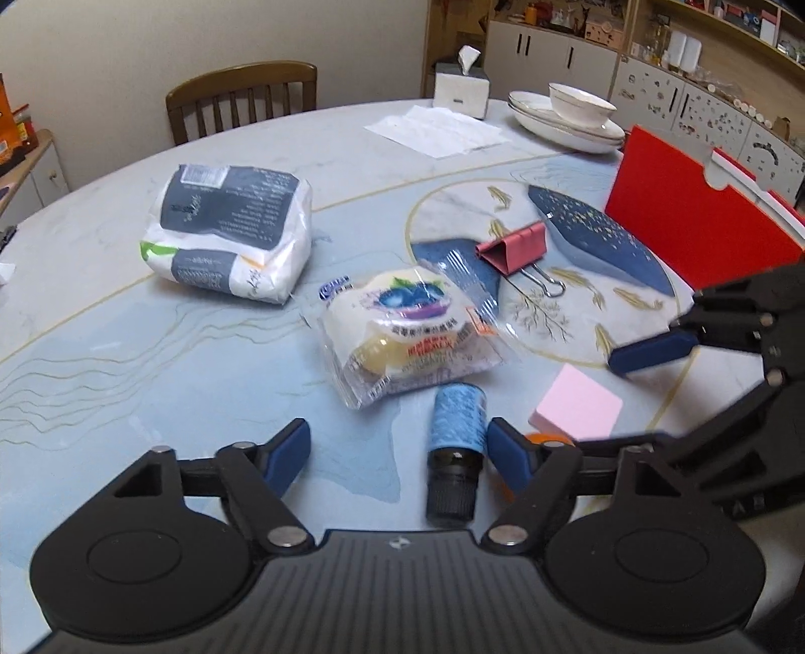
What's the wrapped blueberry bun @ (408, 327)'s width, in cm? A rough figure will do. Around 7 cm
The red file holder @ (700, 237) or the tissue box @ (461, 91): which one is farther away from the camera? The tissue box
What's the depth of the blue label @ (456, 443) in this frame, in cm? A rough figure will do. Around 15 cm
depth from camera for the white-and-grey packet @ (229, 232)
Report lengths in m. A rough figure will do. Around 0.22 m
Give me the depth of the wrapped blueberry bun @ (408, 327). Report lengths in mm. Around 165 mm
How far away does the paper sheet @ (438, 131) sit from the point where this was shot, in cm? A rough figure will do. Around 46 cm
